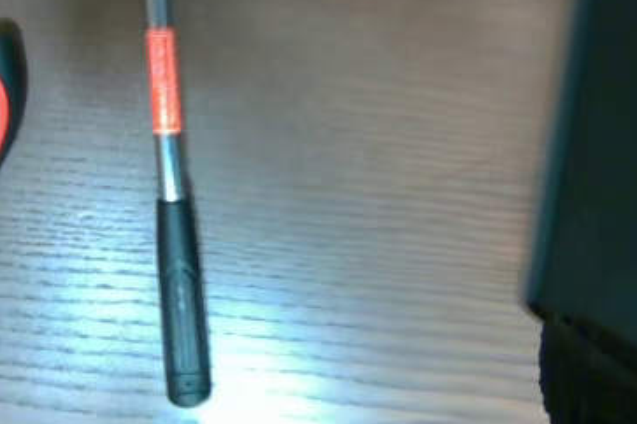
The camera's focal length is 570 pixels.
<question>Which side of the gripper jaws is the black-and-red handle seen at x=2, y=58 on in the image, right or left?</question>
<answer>left</answer>
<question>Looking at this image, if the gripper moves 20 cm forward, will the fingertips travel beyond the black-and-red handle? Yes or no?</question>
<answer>yes</answer>
